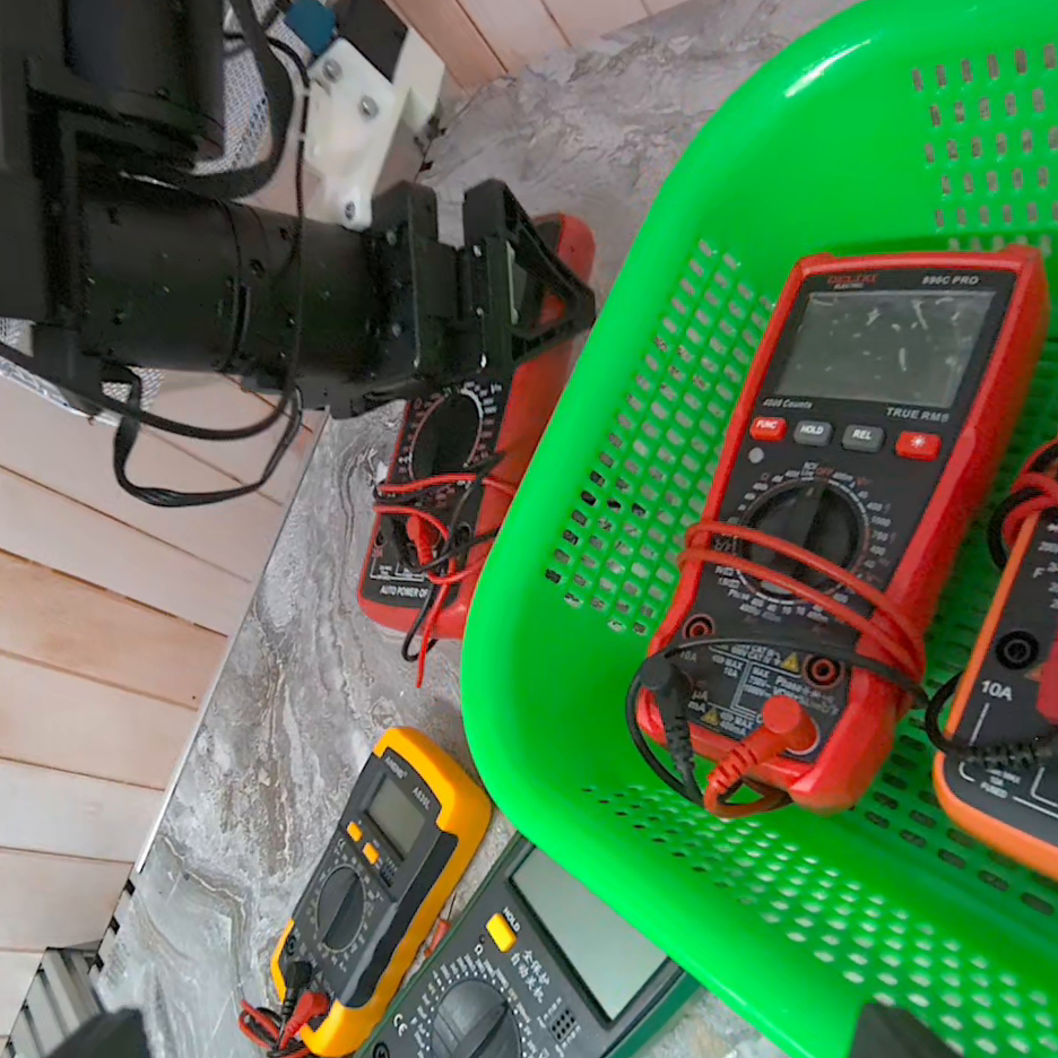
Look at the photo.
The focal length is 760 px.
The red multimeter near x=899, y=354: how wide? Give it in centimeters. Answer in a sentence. In reality, the red multimeter near x=899, y=354 is 7.7 centimeters wide.
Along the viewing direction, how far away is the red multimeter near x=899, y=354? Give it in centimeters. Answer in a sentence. Relative to the camera, the red multimeter near x=899, y=354 sits at a depth of 24.0 centimeters.
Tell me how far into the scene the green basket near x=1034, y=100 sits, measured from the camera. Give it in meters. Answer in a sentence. The depth of the green basket near x=1034, y=100 is 0.223 meters.
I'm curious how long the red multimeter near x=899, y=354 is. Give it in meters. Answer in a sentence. At full length, the red multimeter near x=899, y=354 measures close to 0.171 meters.
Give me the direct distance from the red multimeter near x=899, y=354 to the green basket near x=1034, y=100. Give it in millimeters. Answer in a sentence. A straight line from the red multimeter near x=899, y=354 to the green basket near x=1034, y=100 would be 73 millimeters long.
